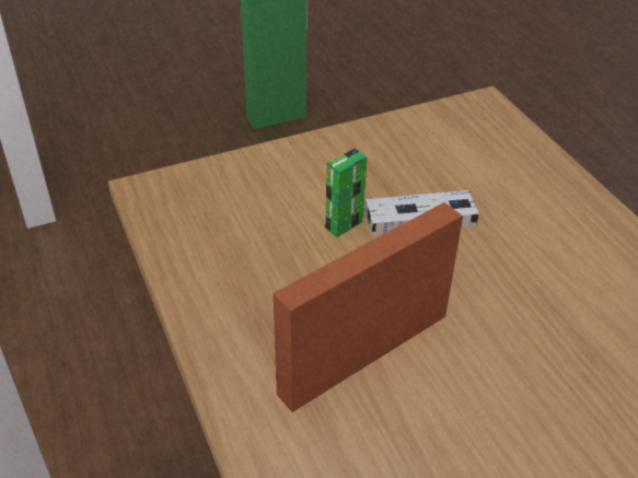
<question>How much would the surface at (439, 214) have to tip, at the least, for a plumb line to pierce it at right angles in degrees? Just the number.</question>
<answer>0</answer>
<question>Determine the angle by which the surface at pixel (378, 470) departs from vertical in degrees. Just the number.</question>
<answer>90</answer>
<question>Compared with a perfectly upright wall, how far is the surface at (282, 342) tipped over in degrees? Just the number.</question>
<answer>0</answer>
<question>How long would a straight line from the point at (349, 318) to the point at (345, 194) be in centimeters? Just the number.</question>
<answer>25.3</answer>
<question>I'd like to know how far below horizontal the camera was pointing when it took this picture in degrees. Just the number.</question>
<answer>43</answer>
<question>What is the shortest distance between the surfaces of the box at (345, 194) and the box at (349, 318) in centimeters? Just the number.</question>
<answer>16.6</answer>
